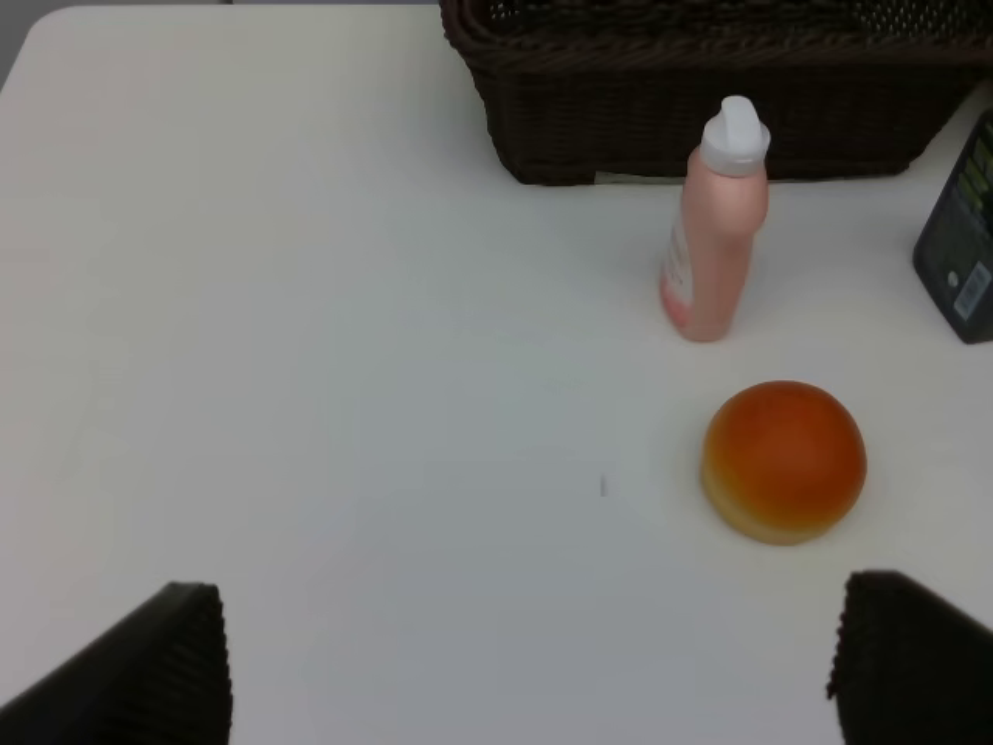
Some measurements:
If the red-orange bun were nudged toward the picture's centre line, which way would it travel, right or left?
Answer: Left.
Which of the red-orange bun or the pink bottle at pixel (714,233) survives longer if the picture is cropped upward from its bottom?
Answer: The pink bottle.
